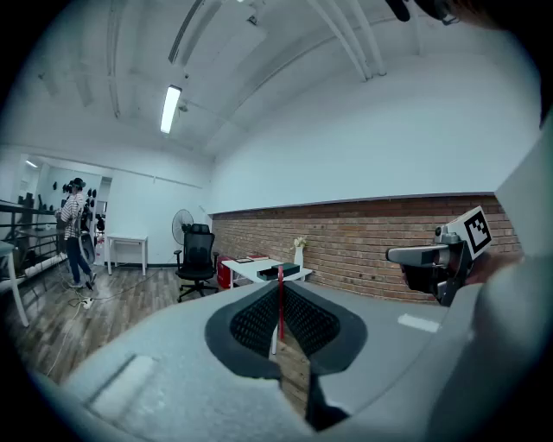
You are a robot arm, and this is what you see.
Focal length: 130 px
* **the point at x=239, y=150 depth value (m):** 2.42
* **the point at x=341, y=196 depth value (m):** 1.03
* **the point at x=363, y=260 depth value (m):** 0.97
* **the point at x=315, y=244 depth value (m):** 1.30
